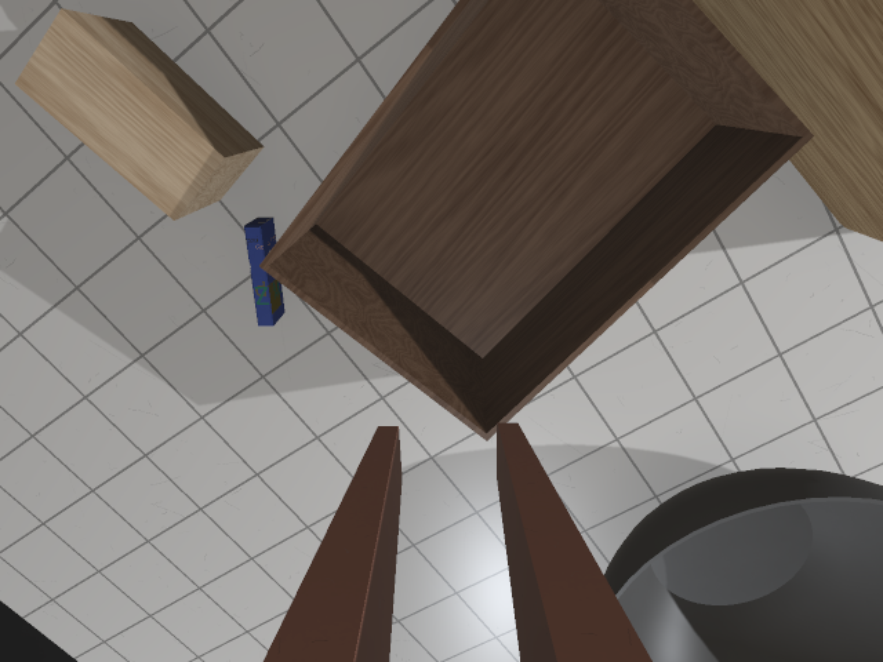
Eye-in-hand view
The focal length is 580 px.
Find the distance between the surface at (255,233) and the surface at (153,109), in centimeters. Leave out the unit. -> 8.0
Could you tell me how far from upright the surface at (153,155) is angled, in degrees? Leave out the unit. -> 90
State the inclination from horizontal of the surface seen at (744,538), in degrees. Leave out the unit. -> 0
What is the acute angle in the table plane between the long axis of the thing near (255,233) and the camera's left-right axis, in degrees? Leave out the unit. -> 90
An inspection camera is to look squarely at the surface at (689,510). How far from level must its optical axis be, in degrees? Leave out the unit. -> 15
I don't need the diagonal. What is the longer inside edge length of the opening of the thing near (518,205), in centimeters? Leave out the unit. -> 18.9
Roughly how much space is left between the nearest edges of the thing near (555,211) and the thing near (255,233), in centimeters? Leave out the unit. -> 2.2
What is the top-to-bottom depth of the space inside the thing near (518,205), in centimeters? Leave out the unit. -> 8.9
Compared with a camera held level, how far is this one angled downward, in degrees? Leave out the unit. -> 67
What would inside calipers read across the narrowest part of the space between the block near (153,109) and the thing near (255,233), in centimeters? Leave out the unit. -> 2.2
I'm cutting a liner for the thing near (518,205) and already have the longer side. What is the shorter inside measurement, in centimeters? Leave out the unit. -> 13.4
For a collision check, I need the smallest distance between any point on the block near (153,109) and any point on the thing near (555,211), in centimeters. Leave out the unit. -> 4.6
